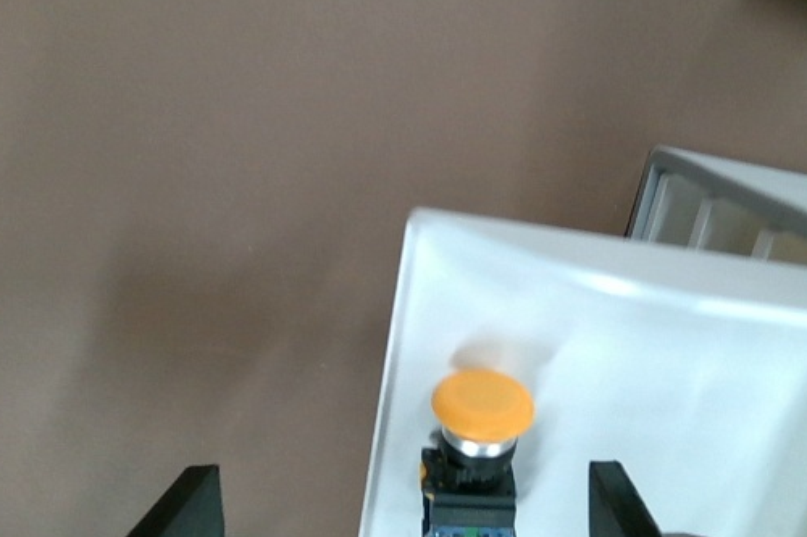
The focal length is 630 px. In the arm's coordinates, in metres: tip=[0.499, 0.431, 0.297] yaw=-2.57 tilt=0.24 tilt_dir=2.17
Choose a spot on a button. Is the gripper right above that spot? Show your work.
Button: pixel (475, 478)
Where the gripper would land: (413, 331)
Error right in the picture ≈ 0.022 m
Error up in the picture ≈ -0.051 m
Picture right, in the arm's axes = (cos(yaw), sin(yaw)) = (cos(-2.57), sin(-2.57)) = (-0.841, -0.541)
Picture up, in the arm's axes = (-sin(yaw), cos(yaw)) = (0.541, -0.841)
Move = error right * picture right + error up * picture up = 0.022 * (-0.841, -0.541) + (-0.051) * (0.541, -0.841) = (-0.046, 0.031) m
New position = tip + move = (0.499, 0.431) + (-0.046, 0.031) = (0.453, 0.462) m
Length of the move = sqrt((-0.046)^2 + 0.031^2) = 0.055 m
Lined up (within 0.02 m)? 0.055 >= 0.02, so no
